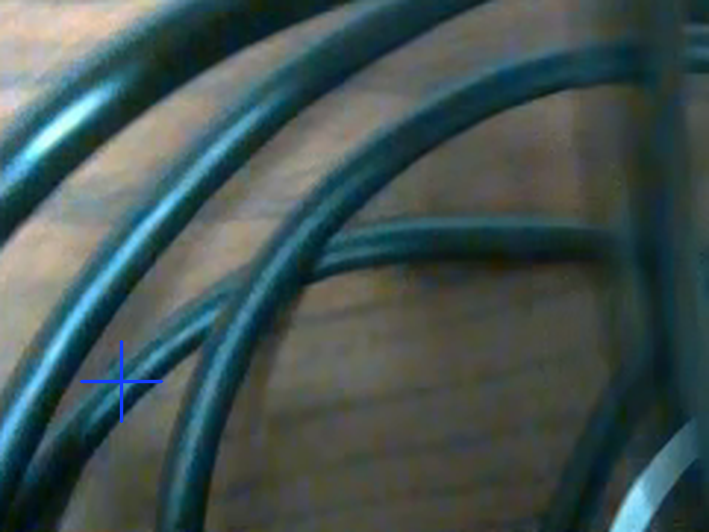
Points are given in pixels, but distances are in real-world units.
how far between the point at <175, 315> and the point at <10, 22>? 40 mm
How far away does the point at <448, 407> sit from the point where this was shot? 102 mm
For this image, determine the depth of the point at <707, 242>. 102 mm
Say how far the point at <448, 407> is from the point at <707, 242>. 34 mm
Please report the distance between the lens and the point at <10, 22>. 120 mm
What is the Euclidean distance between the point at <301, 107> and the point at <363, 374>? 29 mm
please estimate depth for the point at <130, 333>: 109 mm
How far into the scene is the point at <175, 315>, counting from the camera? 107 mm
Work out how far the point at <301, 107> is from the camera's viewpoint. 106 mm
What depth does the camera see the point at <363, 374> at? 105 mm
